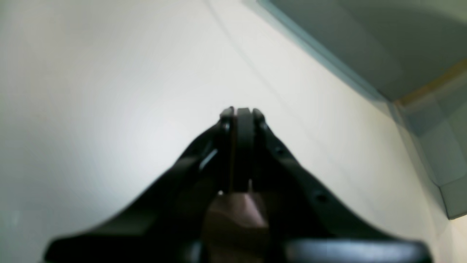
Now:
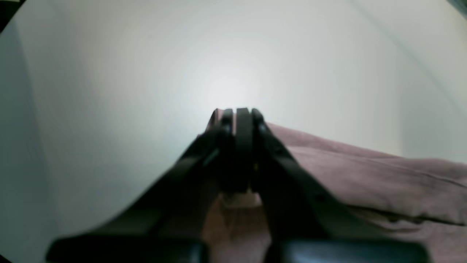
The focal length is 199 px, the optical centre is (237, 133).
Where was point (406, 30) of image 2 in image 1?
[321, 123]
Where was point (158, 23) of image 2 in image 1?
[73, 100]
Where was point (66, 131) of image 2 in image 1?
out of view
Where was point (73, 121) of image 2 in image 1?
out of view
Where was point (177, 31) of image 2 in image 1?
[97, 111]
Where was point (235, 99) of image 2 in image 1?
hidden
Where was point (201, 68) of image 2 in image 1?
[120, 160]
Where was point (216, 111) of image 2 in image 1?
hidden
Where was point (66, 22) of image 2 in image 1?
out of view
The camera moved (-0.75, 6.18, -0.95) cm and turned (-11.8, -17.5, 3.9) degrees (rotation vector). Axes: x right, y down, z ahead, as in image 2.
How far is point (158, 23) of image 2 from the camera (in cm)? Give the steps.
In image 1: (73, 100)
Lens distortion: small
Without the rotation = (73, 100) rotated by (11.8, 17.5, -3.9) degrees = (149, 74)
Parallax in y = 74 - 23 = 51 px
Pixels from centre = 74 - 133 = -59 px
Depth = (focal length · move down - pixels from centre · move ahead) / parallax = (199 · 6.18 - (-59) · (-0.95)) / 51 = (1229.82 - 56.05) / 51 = 1173.77 / 51 = 23.0 cm
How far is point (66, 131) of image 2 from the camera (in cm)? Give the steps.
In image 1: out of view, so can't triangulate
Depth by eye ≈ 17.1 cm
